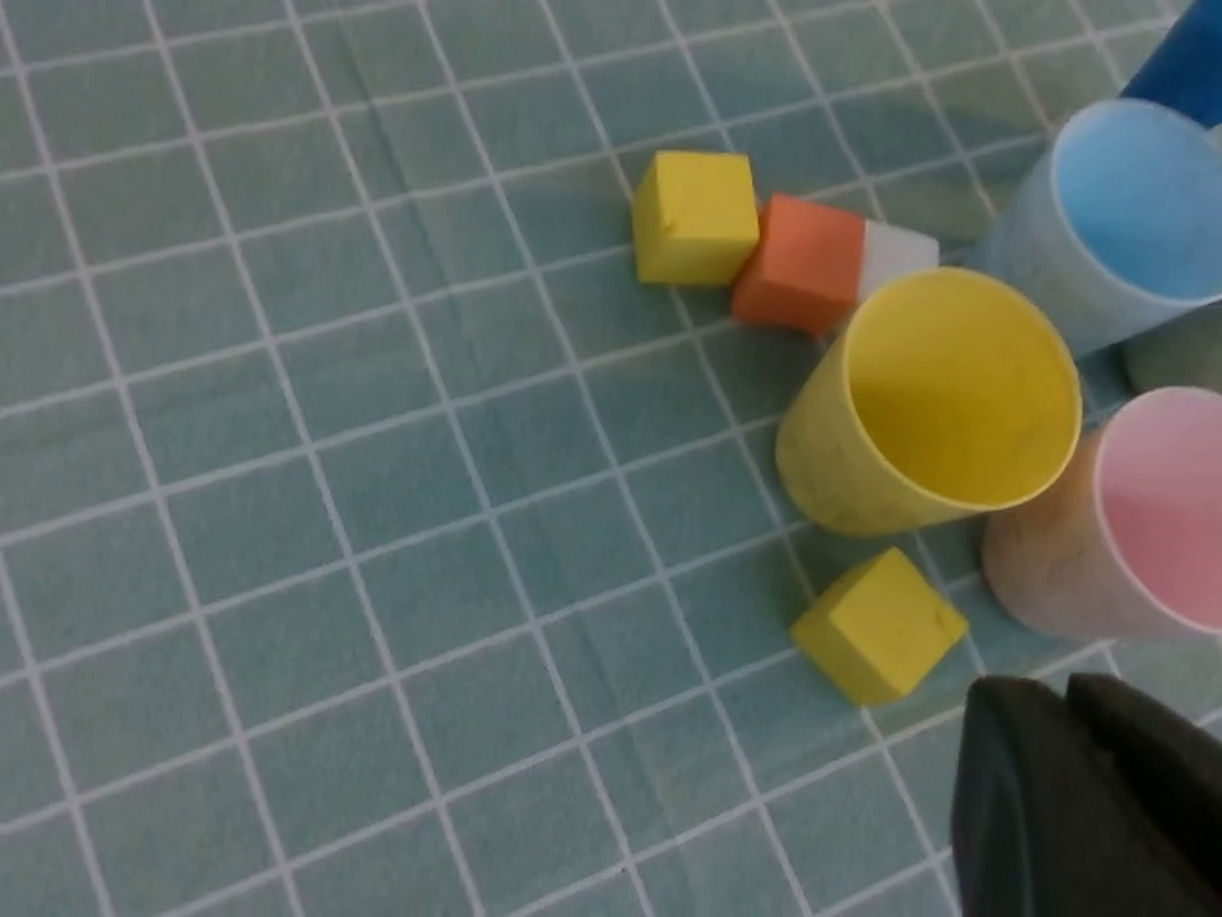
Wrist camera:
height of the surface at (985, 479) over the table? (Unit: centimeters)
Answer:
5.3 cm
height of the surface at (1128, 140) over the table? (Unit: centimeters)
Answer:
7.6 cm
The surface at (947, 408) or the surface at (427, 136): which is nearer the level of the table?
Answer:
the surface at (427, 136)
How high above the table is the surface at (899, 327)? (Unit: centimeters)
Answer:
6.2 cm
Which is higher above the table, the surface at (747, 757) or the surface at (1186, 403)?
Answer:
the surface at (1186, 403)
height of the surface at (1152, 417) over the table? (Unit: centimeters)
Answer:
7.9 cm
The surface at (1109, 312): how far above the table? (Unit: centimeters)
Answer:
7.1 cm
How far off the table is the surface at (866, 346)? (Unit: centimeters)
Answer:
5.2 cm
